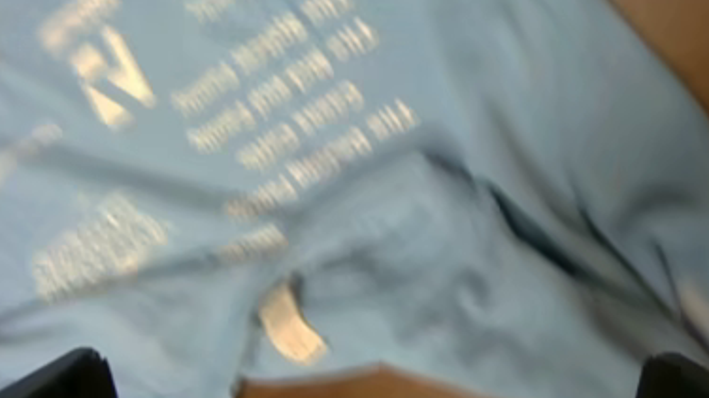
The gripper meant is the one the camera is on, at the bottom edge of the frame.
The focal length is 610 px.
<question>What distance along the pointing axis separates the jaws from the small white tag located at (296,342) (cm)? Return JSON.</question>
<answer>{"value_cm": 16.3}</answer>
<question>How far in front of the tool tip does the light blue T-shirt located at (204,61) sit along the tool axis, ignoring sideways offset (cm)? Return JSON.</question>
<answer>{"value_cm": 22.2}</answer>
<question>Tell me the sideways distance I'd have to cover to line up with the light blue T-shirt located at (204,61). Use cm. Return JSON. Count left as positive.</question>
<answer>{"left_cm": 8.5}</answer>
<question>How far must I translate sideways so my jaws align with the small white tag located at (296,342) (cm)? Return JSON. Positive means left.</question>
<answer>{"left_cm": 3.9}</answer>
